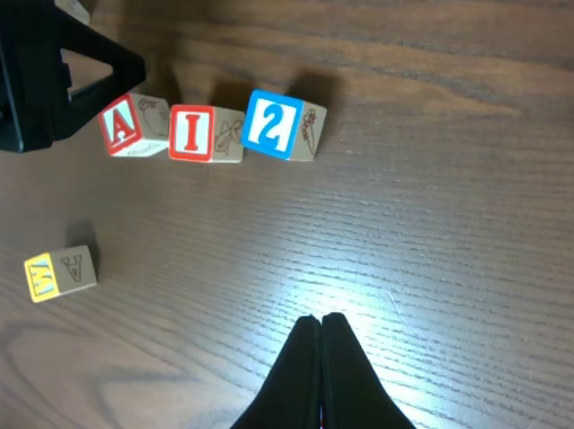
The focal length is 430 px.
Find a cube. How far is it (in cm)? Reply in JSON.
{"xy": [206, 126], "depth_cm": 22.5}
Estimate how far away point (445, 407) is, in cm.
21.2
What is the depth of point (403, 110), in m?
0.212
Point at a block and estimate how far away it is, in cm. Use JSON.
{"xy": [61, 270], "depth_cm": 28.8}
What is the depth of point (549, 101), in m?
0.186
